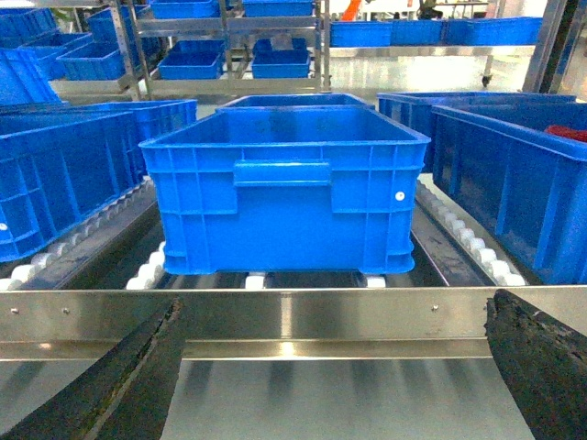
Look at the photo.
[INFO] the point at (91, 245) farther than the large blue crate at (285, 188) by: 13.5 centimetres.
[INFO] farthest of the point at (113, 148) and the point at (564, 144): The point at (113, 148).
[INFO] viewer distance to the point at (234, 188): 39.3 centimetres.
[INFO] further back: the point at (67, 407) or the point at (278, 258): The point at (278, 258).
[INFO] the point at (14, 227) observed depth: 47.7 centimetres.
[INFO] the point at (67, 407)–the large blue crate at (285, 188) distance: 34.0 centimetres.
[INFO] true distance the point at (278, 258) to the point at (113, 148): 48.7 centimetres.
